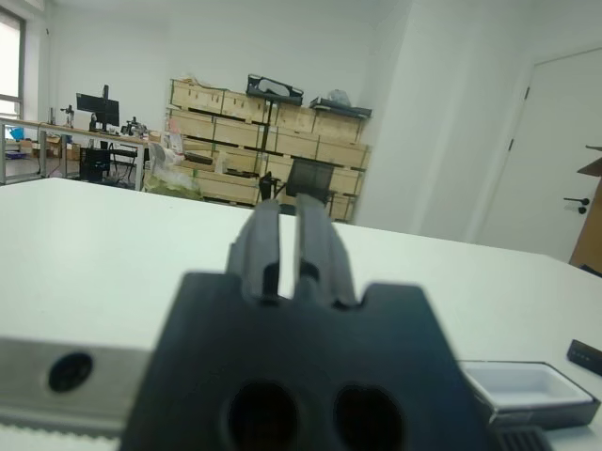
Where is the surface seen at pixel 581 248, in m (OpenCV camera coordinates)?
(1.950, 0.141, 1.776)

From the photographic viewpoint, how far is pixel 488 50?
276.7cm

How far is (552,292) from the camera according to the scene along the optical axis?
19.24 inches

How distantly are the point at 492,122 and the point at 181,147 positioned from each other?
332.7 cm

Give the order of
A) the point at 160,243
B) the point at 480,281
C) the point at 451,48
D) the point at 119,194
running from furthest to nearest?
the point at 451,48, the point at 119,194, the point at 480,281, the point at 160,243

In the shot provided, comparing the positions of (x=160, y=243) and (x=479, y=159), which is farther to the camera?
(x=479, y=159)

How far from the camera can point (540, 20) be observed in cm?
263.0

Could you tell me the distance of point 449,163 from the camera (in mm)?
3016

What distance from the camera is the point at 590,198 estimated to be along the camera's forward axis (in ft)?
6.578

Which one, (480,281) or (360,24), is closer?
(480,281)

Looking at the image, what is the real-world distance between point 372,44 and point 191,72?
2244mm

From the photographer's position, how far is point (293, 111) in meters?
3.214

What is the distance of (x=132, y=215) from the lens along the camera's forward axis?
50.5 centimetres

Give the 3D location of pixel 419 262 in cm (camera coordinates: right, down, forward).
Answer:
(25.1, 6.7, 52.8)

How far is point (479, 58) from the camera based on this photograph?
9.143 feet

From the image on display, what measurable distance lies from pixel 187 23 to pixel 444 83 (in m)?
2.999

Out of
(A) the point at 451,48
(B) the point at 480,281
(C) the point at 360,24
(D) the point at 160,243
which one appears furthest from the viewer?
(C) the point at 360,24

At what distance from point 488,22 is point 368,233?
3.426m

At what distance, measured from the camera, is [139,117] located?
145.27 inches

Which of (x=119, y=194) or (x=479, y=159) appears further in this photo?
(x=479, y=159)

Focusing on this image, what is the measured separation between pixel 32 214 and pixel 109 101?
3792 mm

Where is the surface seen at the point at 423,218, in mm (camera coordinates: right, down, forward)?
(1554, -100, 3157)

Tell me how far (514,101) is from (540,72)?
12.22 inches
